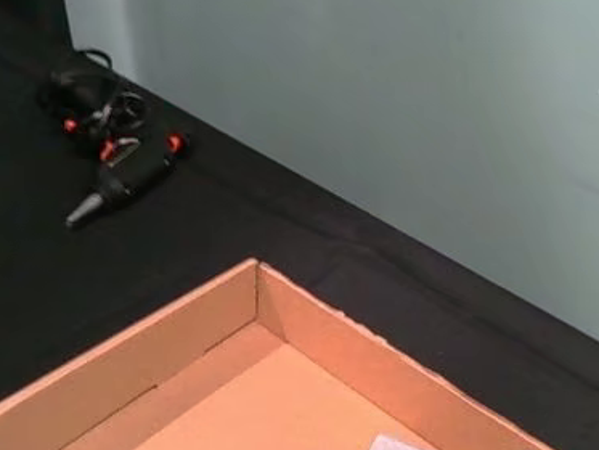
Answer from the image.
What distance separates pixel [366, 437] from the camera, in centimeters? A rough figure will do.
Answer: 29 centimeters.
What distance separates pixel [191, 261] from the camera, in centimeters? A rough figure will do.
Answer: 39 centimeters.
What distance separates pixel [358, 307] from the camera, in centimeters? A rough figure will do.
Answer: 36 centimeters.
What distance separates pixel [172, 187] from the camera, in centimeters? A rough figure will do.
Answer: 44 centimeters.
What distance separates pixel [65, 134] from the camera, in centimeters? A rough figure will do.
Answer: 49 centimeters.
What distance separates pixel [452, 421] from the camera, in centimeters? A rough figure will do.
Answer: 27 centimeters.
